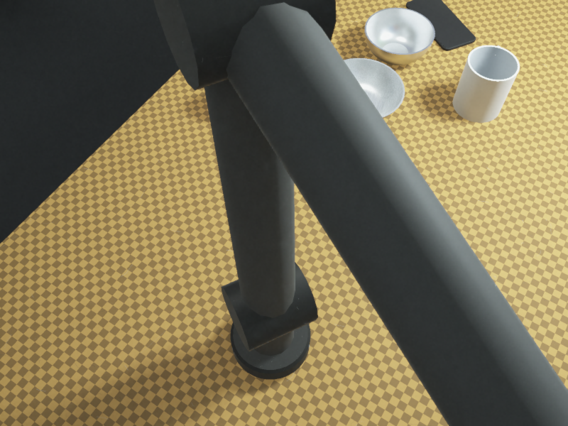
**How much more distant from the viewpoint is the phone near <443, 23> than the mug near <483, 91>? (in cm) A rough figure will do. Leave out the unit.**
20

**Is point <392, 20> or is point <510, 188> the farther one from the camera?**
point <392, 20>

**From the mug near <483, 91>, how far is the bowl near <398, 35>? (in cm) A rough figure will do. Leave out the unit.**
25

**Could you figure out which of point <69, 253> and point <386, 27> is farther away?**
point <386, 27>

**Is the bowl near <398, 35> out past 80 centimetres from the camera? Yes or no?**
Yes.

**For my depth test, please say which of point <414, 7> and point <251, 419> is the farther object.**
point <414, 7>

**What depth would a depth sensor at the camera report for point <497, 64>? (in cm) A rough figure will do. Leave out the unit.**
104

**Tell me how far it is between point <386, 27> and the phone near <443, 23>. (in cm) A rough figure will do. Leave out the unit.**
13

